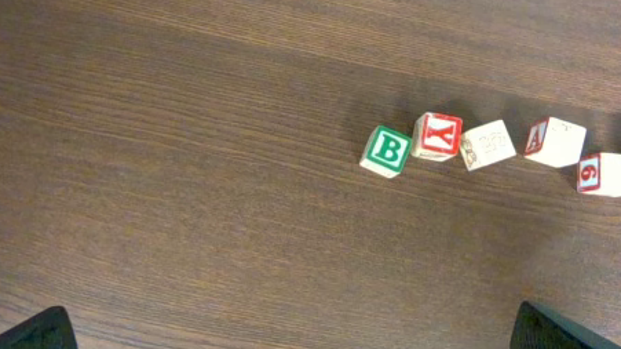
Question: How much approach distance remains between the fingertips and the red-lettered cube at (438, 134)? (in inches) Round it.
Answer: roughly 10 inches

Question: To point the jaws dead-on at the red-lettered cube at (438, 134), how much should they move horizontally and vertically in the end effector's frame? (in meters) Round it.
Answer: 0.11 meters to the right, 0.06 meters down

